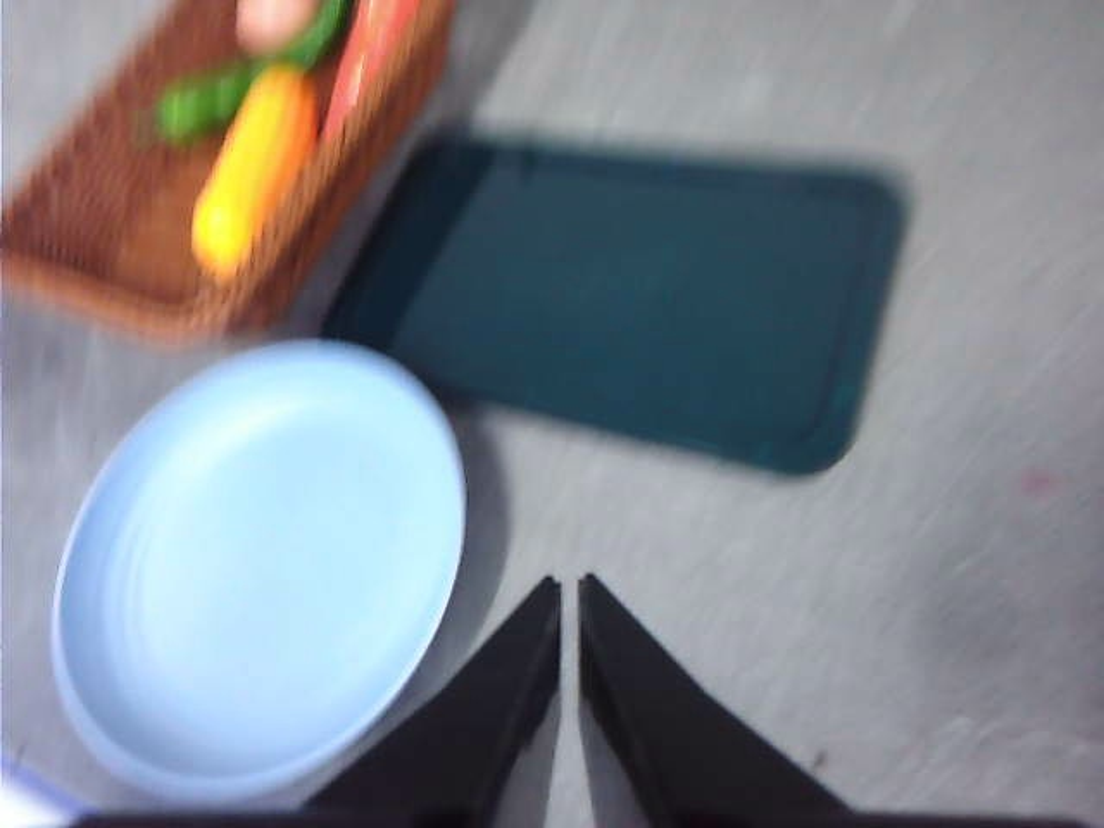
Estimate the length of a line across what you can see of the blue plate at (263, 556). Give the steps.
Actual size ≈ 20.3 cm
Opposite edges: (148, 789), (367, 353)
Size in pixels = √((367 - 148)² + (789 - 353)²) = 488 px
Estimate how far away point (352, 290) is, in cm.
41.7
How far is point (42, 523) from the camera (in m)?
0.41
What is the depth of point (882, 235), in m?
0.35
